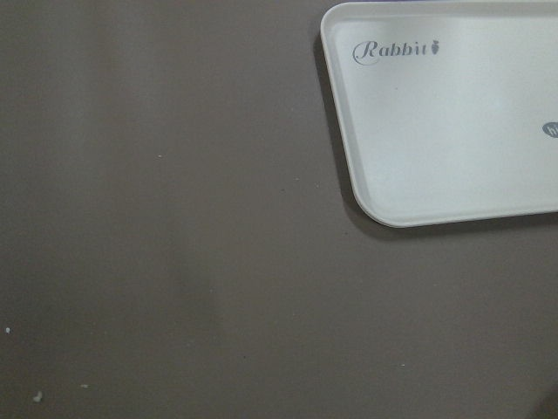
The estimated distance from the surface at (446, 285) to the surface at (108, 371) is 9.5 inches.
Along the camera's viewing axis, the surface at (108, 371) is 10.2 inches out.
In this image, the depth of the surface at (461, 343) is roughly 11.3 inches.
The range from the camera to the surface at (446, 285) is 11.9 inches.
